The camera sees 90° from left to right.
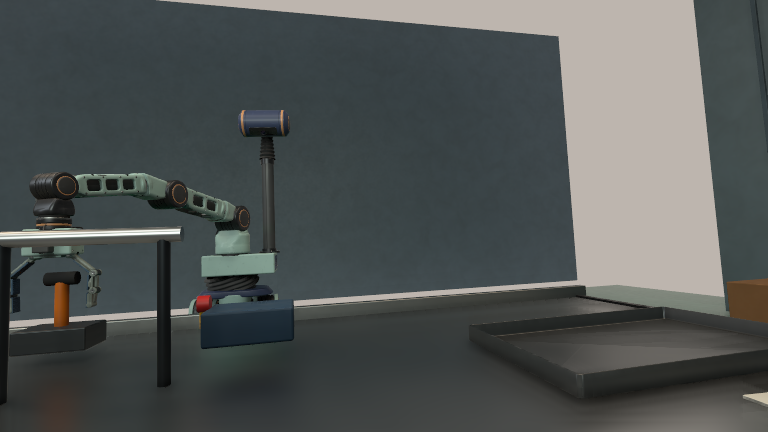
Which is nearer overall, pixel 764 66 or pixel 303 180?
pixel 764 66

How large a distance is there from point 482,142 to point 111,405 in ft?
30.490

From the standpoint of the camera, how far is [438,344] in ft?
2.824

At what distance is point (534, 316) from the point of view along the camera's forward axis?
1.123 meters

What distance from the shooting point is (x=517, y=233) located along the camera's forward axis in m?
9.240

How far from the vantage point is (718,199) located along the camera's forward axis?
5.216 meters

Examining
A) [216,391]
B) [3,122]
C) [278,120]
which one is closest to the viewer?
[216,391]

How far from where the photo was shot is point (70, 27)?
7.476 meters

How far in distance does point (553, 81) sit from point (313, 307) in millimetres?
10362

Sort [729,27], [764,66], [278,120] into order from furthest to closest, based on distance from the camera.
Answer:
[729,27] > [764,66] > [278,120]

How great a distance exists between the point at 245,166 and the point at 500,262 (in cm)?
605.8

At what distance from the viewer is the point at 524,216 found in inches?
366.85

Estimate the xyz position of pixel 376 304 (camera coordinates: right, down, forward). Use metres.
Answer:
(-0.025, 0.292, 1.282)

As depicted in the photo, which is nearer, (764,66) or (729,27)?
(764,66)

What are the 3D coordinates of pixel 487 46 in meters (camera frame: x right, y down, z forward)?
(2.524, -4.133, 9.468)

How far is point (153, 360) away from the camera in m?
0.829

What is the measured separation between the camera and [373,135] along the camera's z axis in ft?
28.366

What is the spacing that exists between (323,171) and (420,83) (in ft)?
10.120

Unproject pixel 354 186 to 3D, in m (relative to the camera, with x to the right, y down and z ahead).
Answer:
(-0.643, -0.643, 8.457)

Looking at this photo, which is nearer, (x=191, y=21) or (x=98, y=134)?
(x=98, y=134)

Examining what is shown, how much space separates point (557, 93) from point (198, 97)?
27.563 ft

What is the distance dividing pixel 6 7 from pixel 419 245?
919.3cm

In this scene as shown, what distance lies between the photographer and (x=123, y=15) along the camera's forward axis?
25.271 ft
